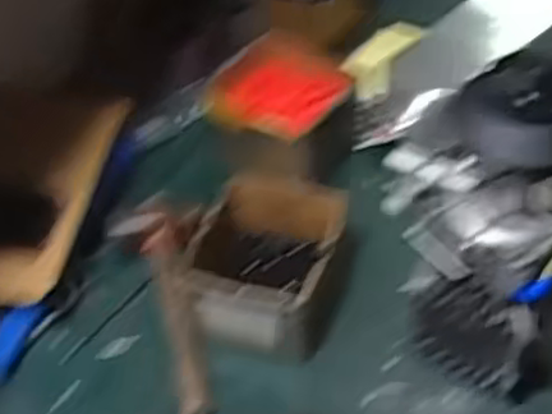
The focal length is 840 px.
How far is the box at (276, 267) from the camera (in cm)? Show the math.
Edges: (266, 177), (266, 354)
True span ≈ 18.5 cm
Span in the image = 354 − 177 = 177 px
Depth = focal length × true span ÷ span in the image = 840 × 18.5 ÷ 177 = 87.8 cm
